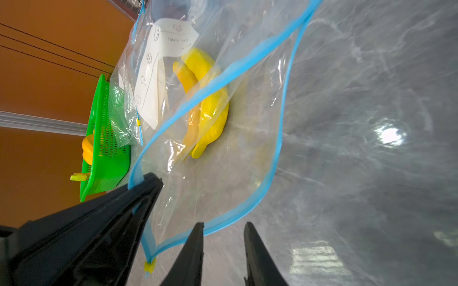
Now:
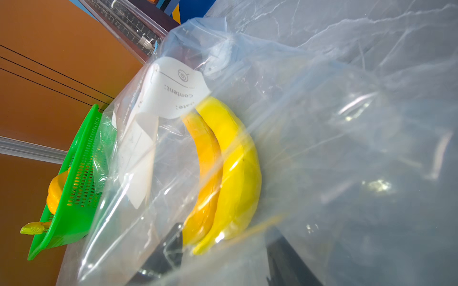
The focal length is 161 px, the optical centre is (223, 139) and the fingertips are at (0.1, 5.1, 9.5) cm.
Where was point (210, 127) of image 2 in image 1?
[192, 71]
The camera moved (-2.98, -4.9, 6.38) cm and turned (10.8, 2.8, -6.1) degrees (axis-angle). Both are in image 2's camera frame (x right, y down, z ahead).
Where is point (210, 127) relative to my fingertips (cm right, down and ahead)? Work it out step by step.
Match in image 1: (192, 71)
Lens distortion: small, but non-square pixels can throw off triangulation
Estimated depth ≈ 16.3 cm
Right of the camera = (x − centre x) × depth ÷ focal length = (210 − 223) × 16.3 ÷ 161 = -1.3 cm
Down from the camera = (y − centre y) × depth ÷ focal length = (127 − 139) × 16.3 ÷ 161 = -1.2 cm
Offset = (right, down, depth) − fingertips = (-1.3, -1.2, 16.3) − (0.1, 5.1, 9.5) = (-1.4, -6.3, 6.8) cm
Between the fingers? no
